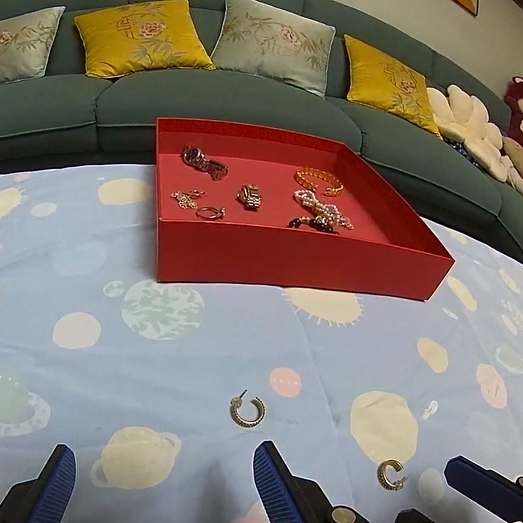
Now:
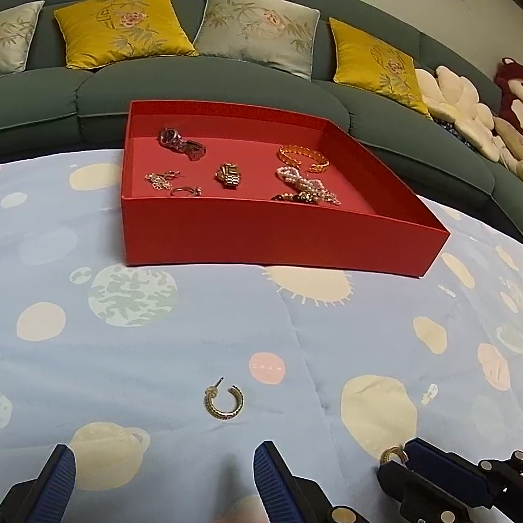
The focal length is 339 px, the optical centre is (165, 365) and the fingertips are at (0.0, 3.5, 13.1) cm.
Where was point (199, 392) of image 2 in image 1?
[225, 402]
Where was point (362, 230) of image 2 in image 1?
[373, 257]
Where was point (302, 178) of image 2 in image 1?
[319, 202]
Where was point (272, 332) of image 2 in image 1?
[290, 349]
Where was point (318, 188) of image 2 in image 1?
[333, 213]
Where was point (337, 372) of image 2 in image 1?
[347, 388]
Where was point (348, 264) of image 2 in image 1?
[359, 287]
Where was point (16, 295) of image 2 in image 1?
[50, 304]
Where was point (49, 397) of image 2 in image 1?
[86, 402]
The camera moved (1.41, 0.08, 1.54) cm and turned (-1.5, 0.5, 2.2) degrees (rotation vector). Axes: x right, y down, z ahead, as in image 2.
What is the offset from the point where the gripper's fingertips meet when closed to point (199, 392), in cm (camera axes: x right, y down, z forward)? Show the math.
Match in image 1: (225, 402)
Lens distortion: small
Corrected for the turn = (225, 402) rotated by (1.5, -0.5, -2.2) degrees = (223, 391)
Parallax in x = 223 − 199 = 24 px
Pixels from centre = 223 − 165 = 58 px
Depth = (focal length × move right − pixels from centre × move ahead) / parallax = (339 × 1.41 − 58 × 1.54) / 24 = (477.99 − 89.32) / 24 = 388.67 / 24 = 16.2 cm
Right of the camera = (x − centre x) × depth / focal length = (199 − 165) × 16.2 / 339 = 1.6 cm
Down from the camera = (y − centre y) × depth / focal length = (392 − 365) × 16.2 / 339 = 1.3 cm
Offset = (right, down, depth) − fingertips = (1.6, 1.3, 16.2) − (0.0, 3.5, 13.1) = (1.6, -2.2, 3.1) cm
Between the fingers? no
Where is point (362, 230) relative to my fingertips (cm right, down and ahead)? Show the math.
Match in image 1: (373, 257)
Lens distortion: too large to triangulate
Depth by eye ≈ 17.7 cm
Right of the camera ≈ 12.6 cm
Down from the camera ≈ -8.6 cm
Offset = (right, down, depth) − fingertips = (12.6, -8.6, 17.7) − (0.0, 3.5, 13.1) = (12.6, -12.1, 4.6) cm
Between the fingers? no
